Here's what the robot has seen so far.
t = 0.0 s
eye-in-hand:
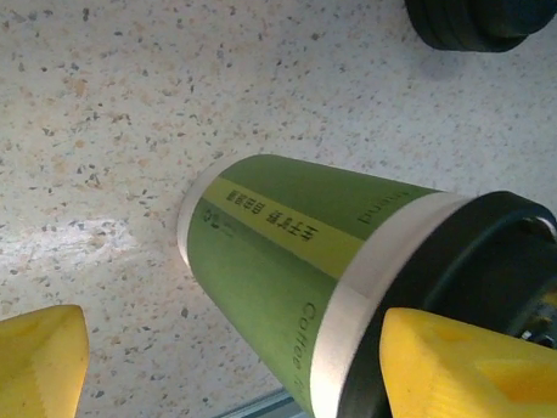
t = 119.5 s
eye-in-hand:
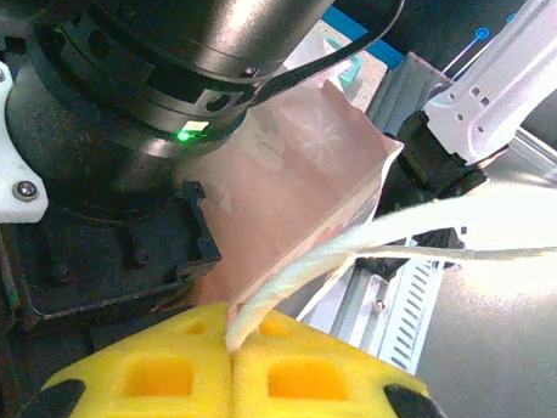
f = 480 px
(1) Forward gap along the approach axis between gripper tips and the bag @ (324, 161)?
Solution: 13.4 cm
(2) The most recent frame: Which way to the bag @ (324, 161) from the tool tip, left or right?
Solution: right
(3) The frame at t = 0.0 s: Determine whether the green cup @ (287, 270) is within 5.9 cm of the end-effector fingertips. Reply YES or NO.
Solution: YES
